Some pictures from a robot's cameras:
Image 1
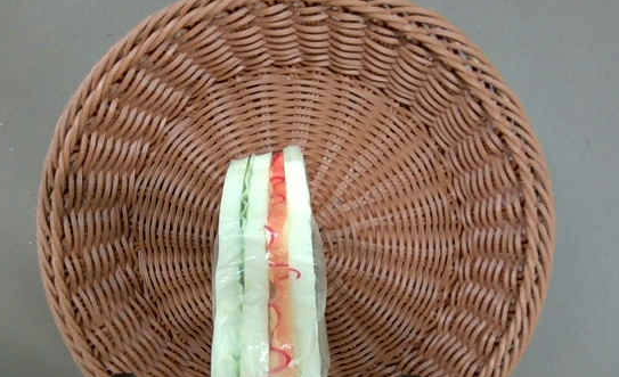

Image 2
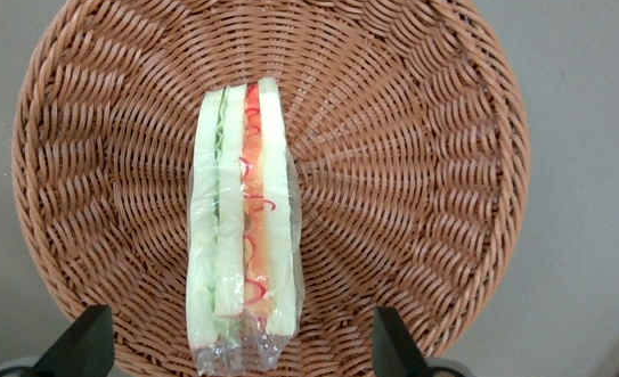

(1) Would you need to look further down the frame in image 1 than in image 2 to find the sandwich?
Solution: yes
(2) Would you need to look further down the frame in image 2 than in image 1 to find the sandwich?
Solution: no
